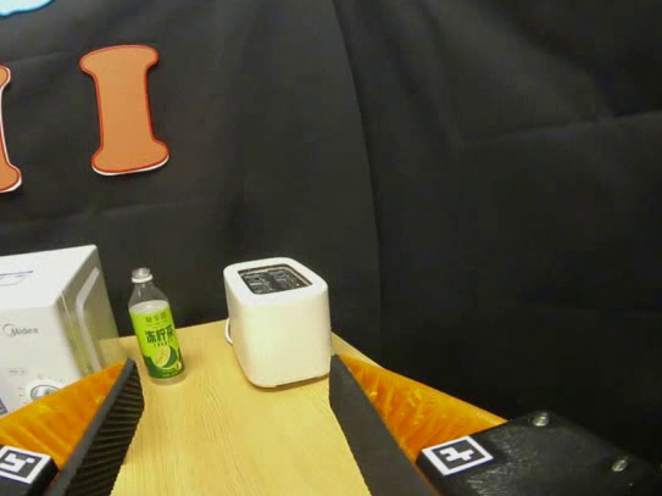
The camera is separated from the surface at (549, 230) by 0.661m.
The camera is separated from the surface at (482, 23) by 0.637m.
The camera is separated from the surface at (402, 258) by 0.991m.
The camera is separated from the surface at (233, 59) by 0.806m.
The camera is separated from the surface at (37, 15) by 0.535m.
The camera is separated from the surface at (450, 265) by 0.871m.
